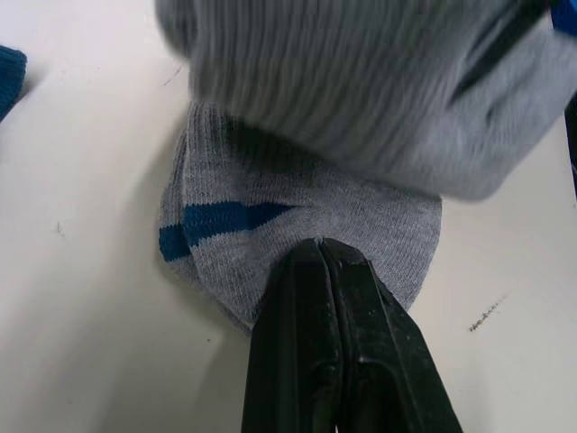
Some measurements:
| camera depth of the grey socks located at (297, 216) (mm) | 98 |
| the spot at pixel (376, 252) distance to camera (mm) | 105 |
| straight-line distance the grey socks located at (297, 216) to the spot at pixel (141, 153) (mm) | 61 |
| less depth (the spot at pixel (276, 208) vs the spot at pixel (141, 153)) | spot at pixel (276, 208) |
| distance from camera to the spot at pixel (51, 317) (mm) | 97 |
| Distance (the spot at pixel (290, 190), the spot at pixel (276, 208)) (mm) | 7 |
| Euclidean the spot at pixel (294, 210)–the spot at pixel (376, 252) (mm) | 28 |
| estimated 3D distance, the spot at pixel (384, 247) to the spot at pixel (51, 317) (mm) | 96 |
